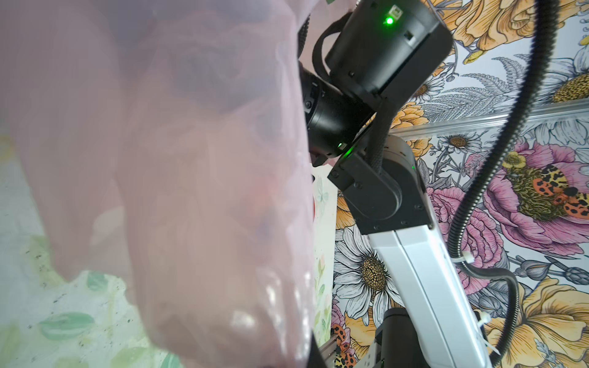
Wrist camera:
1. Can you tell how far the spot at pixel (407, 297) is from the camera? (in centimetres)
The depth is 21.7 cm.
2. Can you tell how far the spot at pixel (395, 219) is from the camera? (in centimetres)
The depth is 18.2 cm.
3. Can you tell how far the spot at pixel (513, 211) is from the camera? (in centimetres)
The depth is 63.5 cm.
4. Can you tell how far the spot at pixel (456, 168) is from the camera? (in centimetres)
The depth is 74.4 cm.
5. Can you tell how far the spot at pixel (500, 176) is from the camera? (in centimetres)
The depth is 67.7 cm.
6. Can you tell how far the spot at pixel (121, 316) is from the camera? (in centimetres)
The depth is 20.9 cm.
